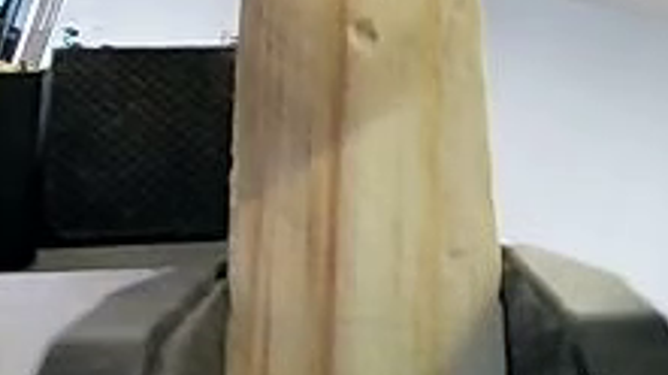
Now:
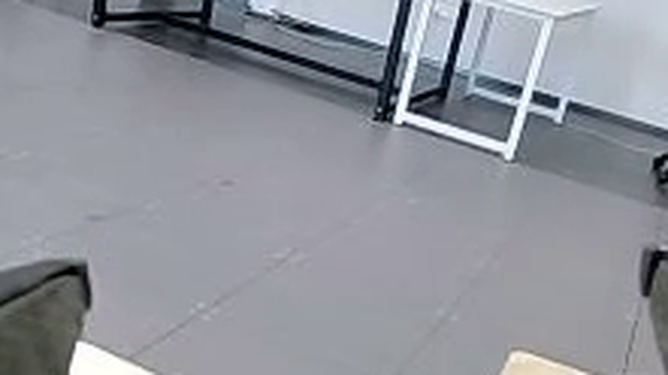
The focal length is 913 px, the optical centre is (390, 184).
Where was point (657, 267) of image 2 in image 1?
on the gripper
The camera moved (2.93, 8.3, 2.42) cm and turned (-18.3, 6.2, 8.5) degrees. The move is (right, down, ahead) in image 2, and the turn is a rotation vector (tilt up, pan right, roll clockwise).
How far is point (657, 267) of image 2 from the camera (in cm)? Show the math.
Match in image 1: it moves with the camera, so can't triangulate
Depth ~ 10.0 cm
